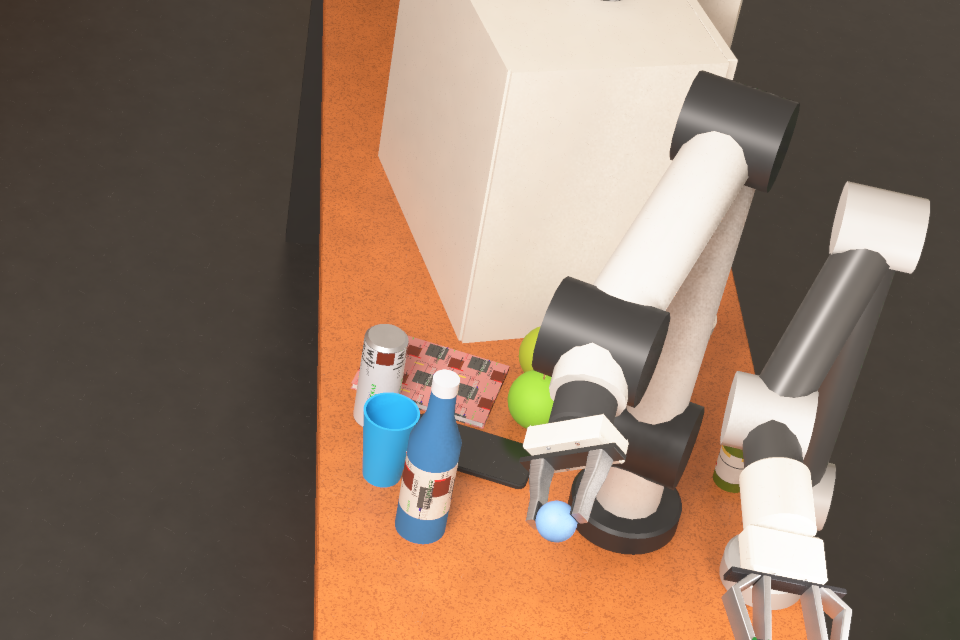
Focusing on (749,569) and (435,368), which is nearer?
(749,569)

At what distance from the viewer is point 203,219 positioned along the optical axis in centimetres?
395.5

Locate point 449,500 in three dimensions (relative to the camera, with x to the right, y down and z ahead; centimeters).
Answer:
(-3.5, 20.8, 244.2)

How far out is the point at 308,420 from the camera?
3.575m

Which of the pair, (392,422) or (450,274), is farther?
(450,274)

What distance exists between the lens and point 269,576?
3290 millimetres

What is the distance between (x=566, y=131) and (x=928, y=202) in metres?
0.566

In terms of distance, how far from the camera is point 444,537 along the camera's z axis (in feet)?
8.129

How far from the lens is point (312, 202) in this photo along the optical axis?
3883 millimetres

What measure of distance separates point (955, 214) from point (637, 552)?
205.4 centimetres

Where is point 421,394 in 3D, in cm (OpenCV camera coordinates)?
(-7.3, 9.3, 265.0)

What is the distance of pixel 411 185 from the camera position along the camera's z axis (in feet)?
9.520

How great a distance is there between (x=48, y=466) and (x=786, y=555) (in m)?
1.667

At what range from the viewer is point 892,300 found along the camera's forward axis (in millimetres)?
4073

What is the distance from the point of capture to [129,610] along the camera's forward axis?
125.80 inches

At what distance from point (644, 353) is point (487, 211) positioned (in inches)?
22.48

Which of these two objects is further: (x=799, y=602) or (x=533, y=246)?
(x=533, y=246)

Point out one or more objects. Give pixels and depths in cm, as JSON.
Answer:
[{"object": "ball", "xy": [555, 521], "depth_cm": 200.9}, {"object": "bottle", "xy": [430, 465], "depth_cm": 238.4}]
